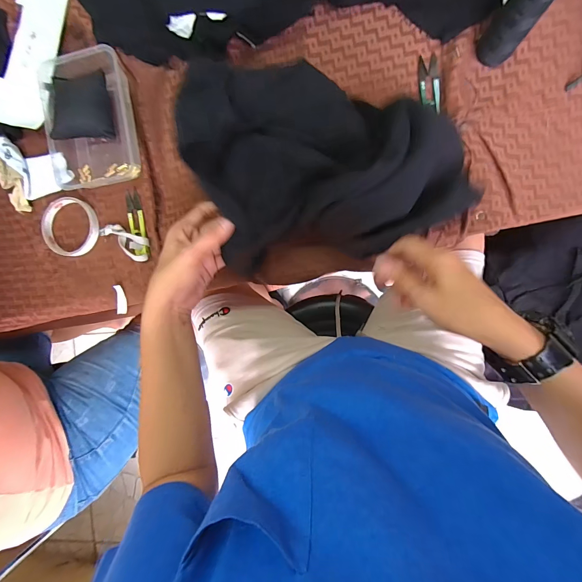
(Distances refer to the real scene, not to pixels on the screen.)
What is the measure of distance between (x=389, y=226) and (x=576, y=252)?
1.380 feet

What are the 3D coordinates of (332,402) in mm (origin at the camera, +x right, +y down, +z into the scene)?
(47, 125, 340)

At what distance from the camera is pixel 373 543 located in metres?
0.19

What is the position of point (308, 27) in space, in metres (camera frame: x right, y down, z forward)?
(0.025, -0.362, 0.414)

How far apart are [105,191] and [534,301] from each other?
2.289 ft

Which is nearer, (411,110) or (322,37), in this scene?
(411,110)

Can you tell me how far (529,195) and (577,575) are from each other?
1.300 feet

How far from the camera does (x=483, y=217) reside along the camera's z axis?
0.40m

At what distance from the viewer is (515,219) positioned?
1.309ft

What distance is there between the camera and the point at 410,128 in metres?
0.31

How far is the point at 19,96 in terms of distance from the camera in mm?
428

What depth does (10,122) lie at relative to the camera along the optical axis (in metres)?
0.42

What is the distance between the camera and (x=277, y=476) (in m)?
0.26

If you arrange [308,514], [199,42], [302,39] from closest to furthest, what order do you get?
[308,514], [199,42], [302,39]

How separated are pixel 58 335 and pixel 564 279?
1.15 metres

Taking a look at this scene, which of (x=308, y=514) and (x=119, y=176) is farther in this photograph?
(x=119, y=176)

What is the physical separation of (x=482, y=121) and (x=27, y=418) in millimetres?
832

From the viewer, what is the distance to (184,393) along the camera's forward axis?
34.6 cm

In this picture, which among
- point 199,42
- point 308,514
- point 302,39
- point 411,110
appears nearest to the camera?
point 308,514

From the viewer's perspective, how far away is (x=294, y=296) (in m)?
1.09

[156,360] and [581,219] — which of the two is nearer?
[156,360]

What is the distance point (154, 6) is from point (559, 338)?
557 mm

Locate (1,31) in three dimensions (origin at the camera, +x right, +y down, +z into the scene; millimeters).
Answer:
(-412, -369, 430)
